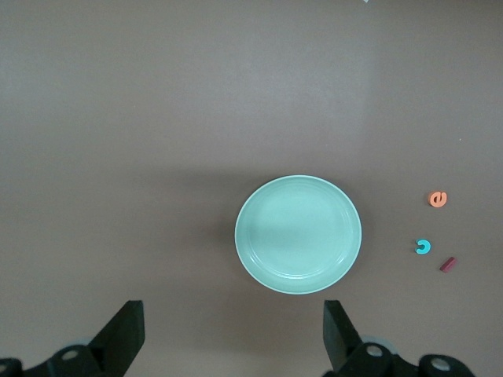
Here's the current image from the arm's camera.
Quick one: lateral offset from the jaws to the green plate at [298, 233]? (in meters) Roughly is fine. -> 0.08 right
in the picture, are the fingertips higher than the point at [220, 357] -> yes
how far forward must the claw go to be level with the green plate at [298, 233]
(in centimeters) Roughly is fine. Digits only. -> 33
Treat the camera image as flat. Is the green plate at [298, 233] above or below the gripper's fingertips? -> above
